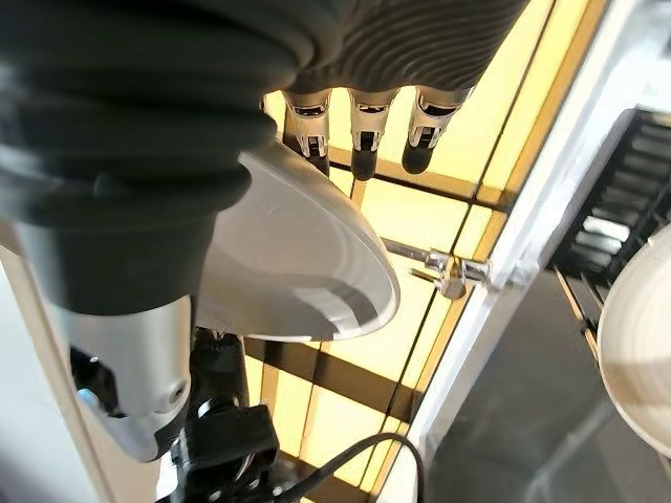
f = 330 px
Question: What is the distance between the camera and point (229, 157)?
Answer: ~6.0 cm

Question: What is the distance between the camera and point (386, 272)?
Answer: ~17.2 cm

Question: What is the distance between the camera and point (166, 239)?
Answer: ~6.1 cm

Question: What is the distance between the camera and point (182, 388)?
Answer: ~9.2 cm

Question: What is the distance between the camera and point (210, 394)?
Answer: ~23.9 cm

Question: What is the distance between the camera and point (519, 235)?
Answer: ~54.2 cm

